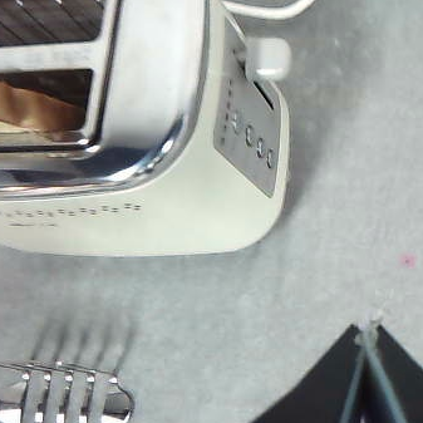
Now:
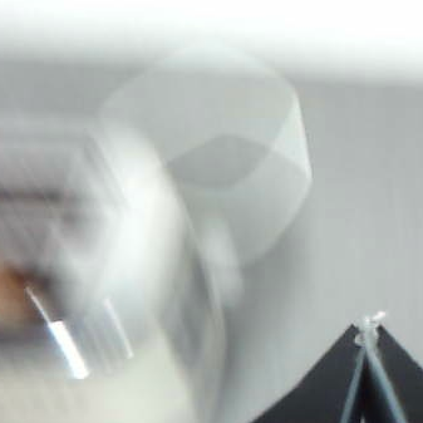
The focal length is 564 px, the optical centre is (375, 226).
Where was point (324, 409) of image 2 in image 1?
on the gripper
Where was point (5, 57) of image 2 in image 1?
out of view
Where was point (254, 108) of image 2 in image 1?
out of view
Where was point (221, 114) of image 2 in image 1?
out of view
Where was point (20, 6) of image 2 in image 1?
out of view
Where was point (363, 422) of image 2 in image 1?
on the gripper
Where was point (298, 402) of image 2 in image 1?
on the gripper
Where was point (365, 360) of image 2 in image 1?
on the gripper
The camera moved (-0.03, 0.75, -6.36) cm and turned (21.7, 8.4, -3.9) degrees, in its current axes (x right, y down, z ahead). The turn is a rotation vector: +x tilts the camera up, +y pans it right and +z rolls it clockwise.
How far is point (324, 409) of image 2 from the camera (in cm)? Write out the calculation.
In image 1: it moves with the camera, so can't triangulate
Depth by eye: about 8.9 cm
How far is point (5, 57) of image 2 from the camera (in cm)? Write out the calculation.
In image 1: out of view, so can't triangulate
Depth by eye: about 72.6 cm
